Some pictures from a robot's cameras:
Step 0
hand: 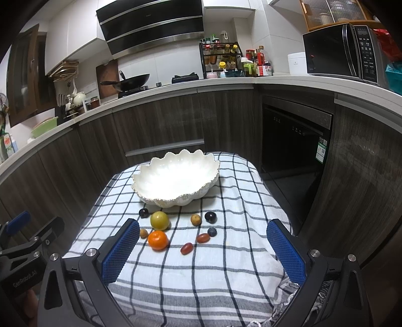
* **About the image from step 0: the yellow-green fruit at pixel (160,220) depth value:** 341 millimeters
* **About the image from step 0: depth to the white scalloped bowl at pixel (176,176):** 558 millimeters
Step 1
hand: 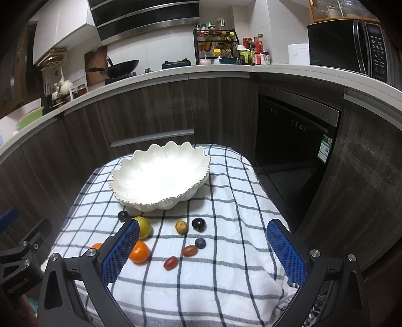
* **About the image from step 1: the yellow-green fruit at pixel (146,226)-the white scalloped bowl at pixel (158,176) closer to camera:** The yellow-green fruit
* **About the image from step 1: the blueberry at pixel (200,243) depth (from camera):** 268 millimeters
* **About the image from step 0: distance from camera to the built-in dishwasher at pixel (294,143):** 599 millimeters
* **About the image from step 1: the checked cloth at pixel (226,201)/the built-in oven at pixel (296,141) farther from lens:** The built-in oven
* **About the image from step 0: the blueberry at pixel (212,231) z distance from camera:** 323 millimeters
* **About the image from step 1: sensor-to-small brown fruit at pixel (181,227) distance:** 294 millimeters
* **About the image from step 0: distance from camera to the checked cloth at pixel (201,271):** 250 millimeters
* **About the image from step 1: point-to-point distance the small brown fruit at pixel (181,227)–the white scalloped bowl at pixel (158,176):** 221 millimeters
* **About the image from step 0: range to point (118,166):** 1075 millimeters
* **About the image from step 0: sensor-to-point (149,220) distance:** 391 millimeters
